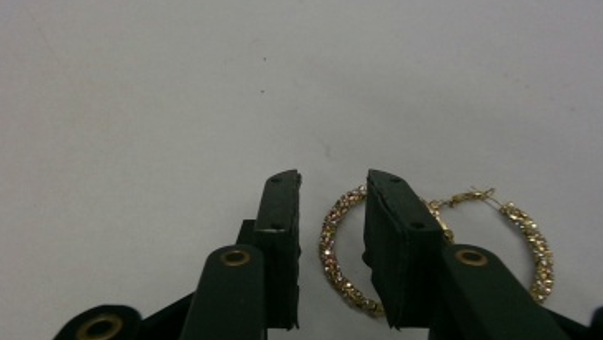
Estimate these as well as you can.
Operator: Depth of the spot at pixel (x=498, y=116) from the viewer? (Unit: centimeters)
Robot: It's 14.2 cm away.
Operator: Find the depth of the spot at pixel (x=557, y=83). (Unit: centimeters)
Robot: I'd say 15.1 cm.
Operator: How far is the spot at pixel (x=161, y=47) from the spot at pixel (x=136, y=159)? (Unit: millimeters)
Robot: It's about 59 mm.
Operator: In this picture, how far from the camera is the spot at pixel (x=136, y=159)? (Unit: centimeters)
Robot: Its depth is about 13.2 cm.
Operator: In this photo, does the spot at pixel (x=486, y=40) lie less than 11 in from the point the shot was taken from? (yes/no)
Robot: yes
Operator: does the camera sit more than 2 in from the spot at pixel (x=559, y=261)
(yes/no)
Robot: yes
